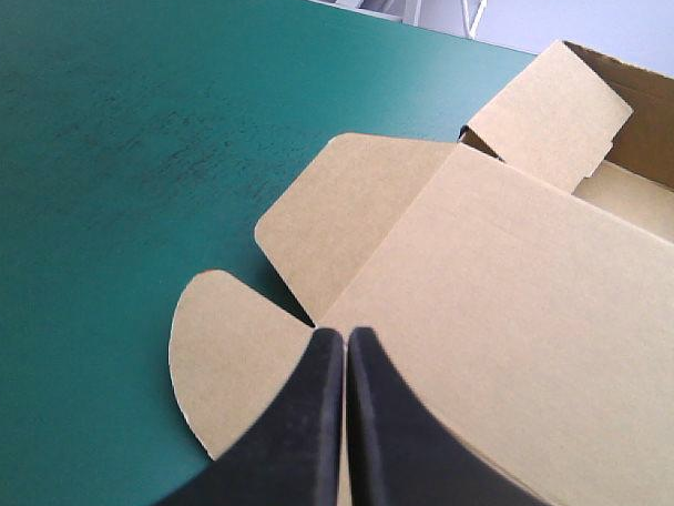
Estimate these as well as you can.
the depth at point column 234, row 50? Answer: around 65.0 cm
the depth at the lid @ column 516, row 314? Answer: around 31.7 cm
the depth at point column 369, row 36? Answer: around 70.2 cm
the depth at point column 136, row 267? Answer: around 42.8 cm
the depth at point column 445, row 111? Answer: around 60.5 cm
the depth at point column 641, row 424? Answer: around 28.2 cm
